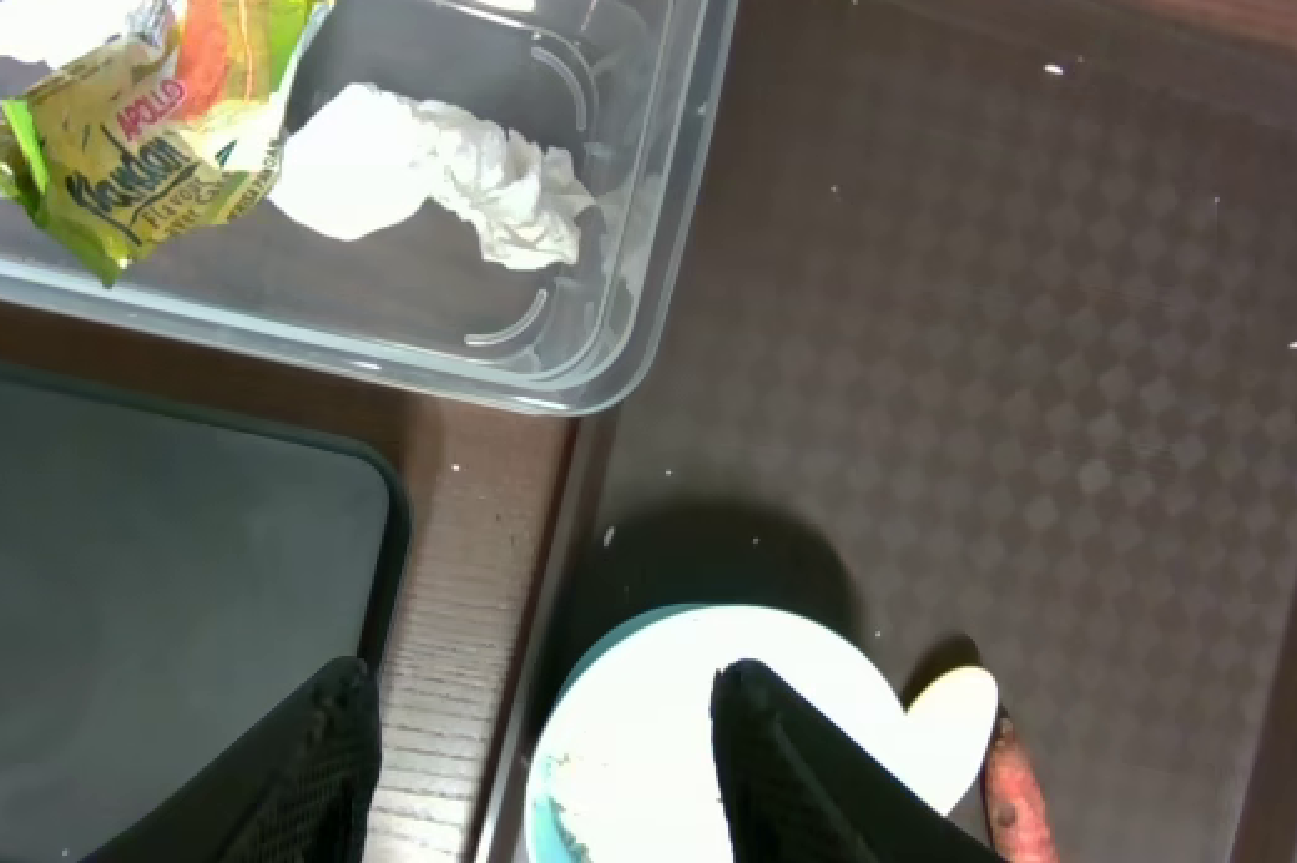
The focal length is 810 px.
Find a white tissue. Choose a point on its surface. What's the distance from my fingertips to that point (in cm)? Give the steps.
Where the fingertips would meet: at (534, 702), depth ≈ 9.5 cm
White tissue: at (382, 153), depth ≈ 23.8 cm
Ahead = object depth − fingertip depth = 23.8 − 9.5 = 14.3 cm
Right of the fingertips ≈ -4.6 cm
Down from the fingertips ≈ -11.1 cm
Total distance = √(ahead² + right² + down²) = √(14.3² + (-4.6)² + (-11.1)²) = 18.7 cm
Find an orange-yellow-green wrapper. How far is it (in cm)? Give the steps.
Location: (128, 150)
Edges: (117, 40), (246, 211)
Size in the image = √((246 − 117)² + (211 − 40)²) = 214 px
Actual size ≈ 5.9 cm
Depth = focal length × actual size / size in the image = 810 × 5.9 / 214 = 22.3 cm
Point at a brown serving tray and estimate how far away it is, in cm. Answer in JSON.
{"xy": [971, 427], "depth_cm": 29.5}
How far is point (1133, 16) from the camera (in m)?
0.290
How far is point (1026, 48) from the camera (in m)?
0.293
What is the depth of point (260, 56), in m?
0.234
